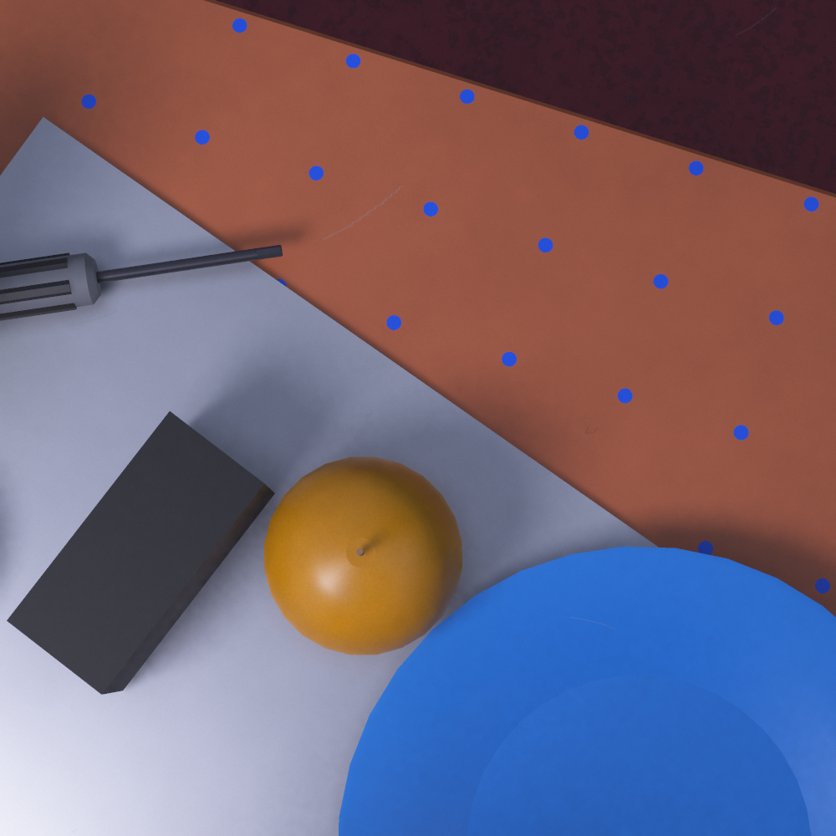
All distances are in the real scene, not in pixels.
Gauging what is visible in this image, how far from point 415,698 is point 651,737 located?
0.097 meters

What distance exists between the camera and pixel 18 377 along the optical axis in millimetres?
916

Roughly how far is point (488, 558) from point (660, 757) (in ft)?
0.346

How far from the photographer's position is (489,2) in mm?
1621

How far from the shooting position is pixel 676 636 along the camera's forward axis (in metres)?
0.894

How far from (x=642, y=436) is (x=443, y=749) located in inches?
5.93

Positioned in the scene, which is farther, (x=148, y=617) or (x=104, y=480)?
(x=104, y=480)

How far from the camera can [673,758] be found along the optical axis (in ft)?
2.937

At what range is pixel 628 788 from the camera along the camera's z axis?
35.21 inches

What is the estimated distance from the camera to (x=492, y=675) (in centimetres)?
89.1

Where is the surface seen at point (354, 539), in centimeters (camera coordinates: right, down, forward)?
(-2.4, 4.6, 83.7)

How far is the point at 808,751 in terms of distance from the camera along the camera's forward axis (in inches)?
35.13

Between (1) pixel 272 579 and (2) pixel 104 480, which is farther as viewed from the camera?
(2) pixel 104 480

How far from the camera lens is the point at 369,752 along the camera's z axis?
878 millimetres

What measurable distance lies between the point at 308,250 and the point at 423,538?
0.147 m

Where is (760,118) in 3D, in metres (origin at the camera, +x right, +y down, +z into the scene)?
(0.247, -0.216, 1.612)
